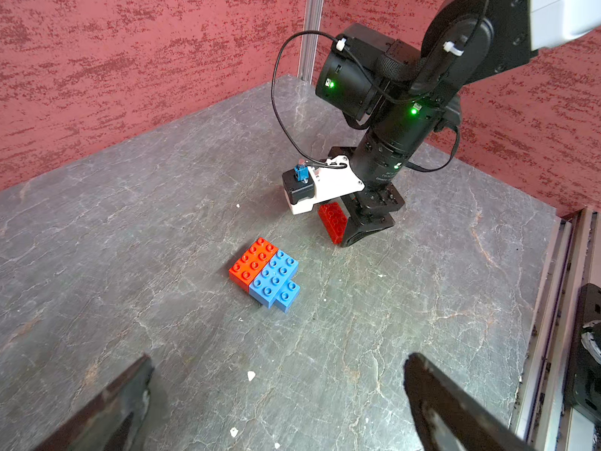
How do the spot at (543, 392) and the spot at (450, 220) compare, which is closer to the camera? The spot at (543, 392)
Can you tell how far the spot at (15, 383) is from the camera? Around 234 millimeters
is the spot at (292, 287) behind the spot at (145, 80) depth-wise No
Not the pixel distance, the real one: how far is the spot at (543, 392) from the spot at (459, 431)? Around 387 millimeters
